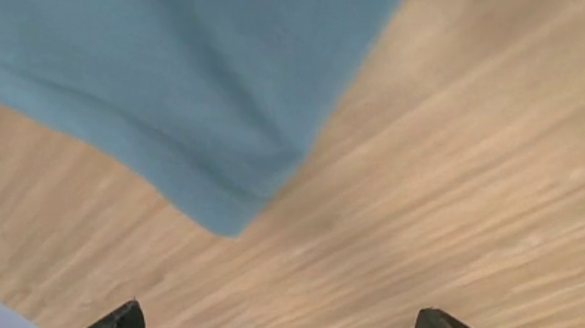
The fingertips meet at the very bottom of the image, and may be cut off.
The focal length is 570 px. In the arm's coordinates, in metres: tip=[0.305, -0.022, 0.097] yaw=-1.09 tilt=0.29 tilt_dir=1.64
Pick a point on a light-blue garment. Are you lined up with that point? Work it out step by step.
Light-blue garment: pixel (188, 33)
Going straight down, the gripper lands at: (341, 151)
Gap right in the image ≈ -0.053 m
Gap up in the image ≈ 0.039 m
Image right, in the arm's axes = (cos(yaw), sin(yaw)) = (cos(-1.09), sin(-1.09)) = (0.462, -0.887)
Image up, in the arm's axes = (-sin(yaw), cos(yaw)) = (0.887, 0.462)
Move = gap right * image right + gap up * image up = -0.053 * (0.462, -0.887) + 0.039 * (0.887, 0.462) = (0.010, 0.065) m
Goal = tip + move = (0.305, -0.022) + (0.010, 0.065) = (0.315, 0.043) m
Length of the move = sqrt(0.010^2 + 0.065^2) = 0.066 m
Lined up (within 0.02 m)? 0.066 >= 0.02, so no
